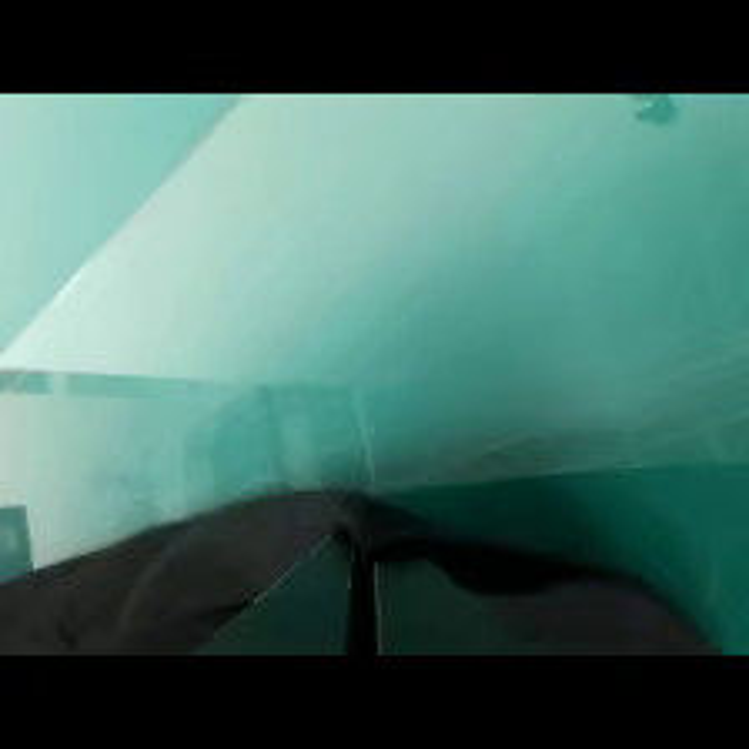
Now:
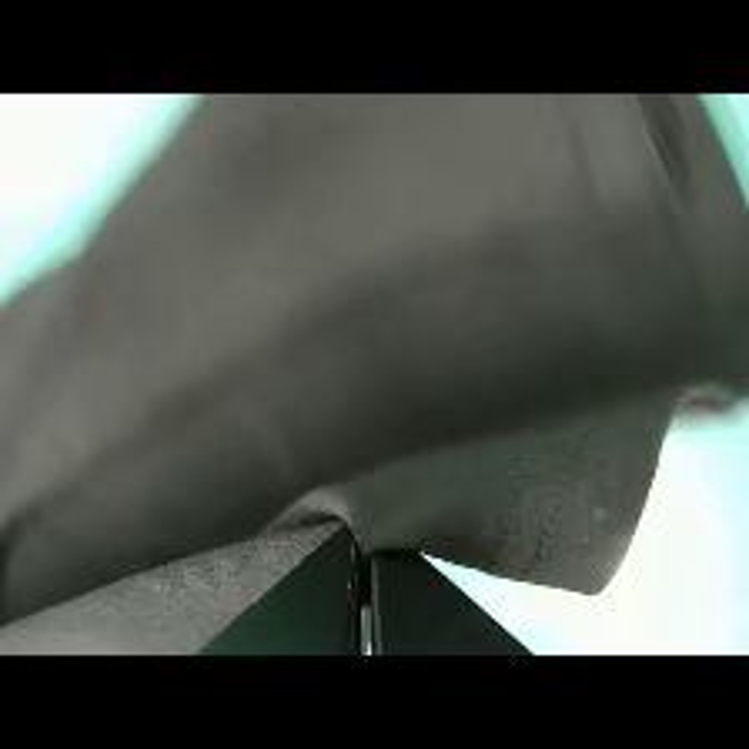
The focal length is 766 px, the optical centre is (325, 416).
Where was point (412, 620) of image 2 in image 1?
on the gripper
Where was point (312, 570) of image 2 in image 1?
on the gripper
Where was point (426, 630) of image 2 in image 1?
on the gripper
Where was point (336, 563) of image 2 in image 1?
on the gripper
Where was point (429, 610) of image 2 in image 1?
on the gripper
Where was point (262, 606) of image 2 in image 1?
on the gripper
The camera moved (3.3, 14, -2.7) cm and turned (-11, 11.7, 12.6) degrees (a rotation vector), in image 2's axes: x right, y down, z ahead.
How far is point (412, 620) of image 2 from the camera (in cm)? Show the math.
Same point in image 1: it moves with the camera, so can't triangulate
Depth ≈ 11.5 cm
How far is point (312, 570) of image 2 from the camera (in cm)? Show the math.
Same point in image 1: it moves with the camera, so can't triangulate
Depth ≈ 13.5 cm
